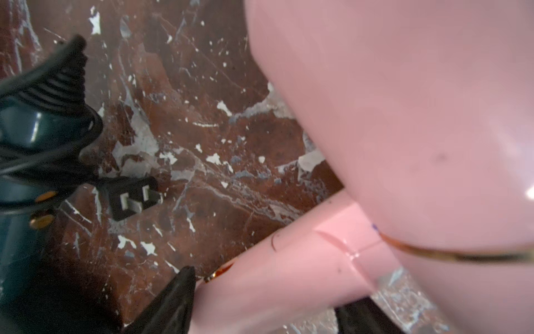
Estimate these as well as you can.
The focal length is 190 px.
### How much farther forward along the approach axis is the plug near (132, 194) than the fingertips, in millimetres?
Roughly 30 millimetres ahead of the tips.

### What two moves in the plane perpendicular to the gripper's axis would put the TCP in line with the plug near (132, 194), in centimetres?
Move the gripper 7.7 centimetres left and 2.5 centimetres up.

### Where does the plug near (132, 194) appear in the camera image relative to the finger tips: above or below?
In the camera image, the plug near (132, 194) is above the finger tips.

